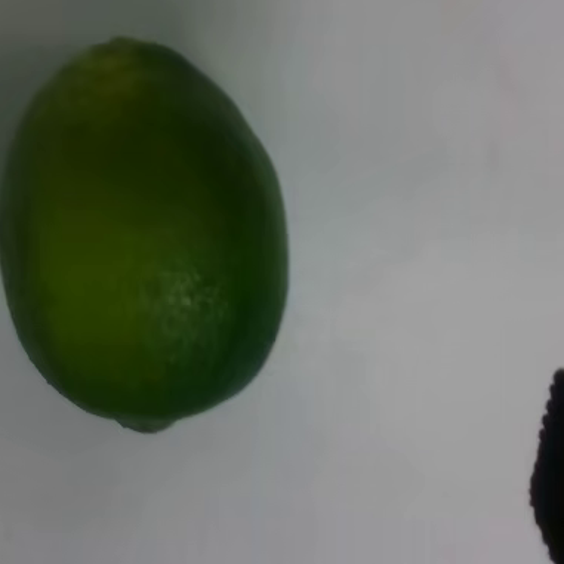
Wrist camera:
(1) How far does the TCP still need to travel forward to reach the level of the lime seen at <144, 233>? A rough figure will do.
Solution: The lime seen at <144, 233>: 0.05 m.
